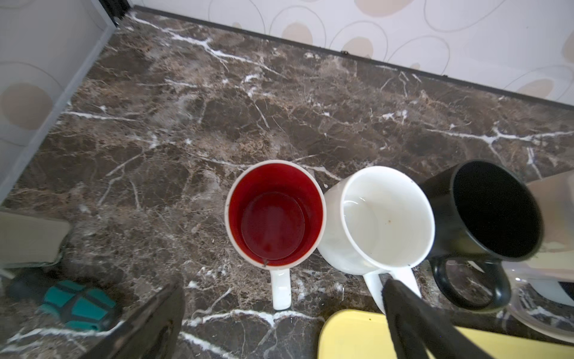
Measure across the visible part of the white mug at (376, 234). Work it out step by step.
Actual size ≈ 12.8 cm
Edge pixels: (369, 291), (385, 166)
Apparent size = √((385 − 369)² + (291 − 166)²) = 126 px
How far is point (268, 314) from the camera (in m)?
0.211
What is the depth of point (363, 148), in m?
0.287
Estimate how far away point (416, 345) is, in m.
0.075
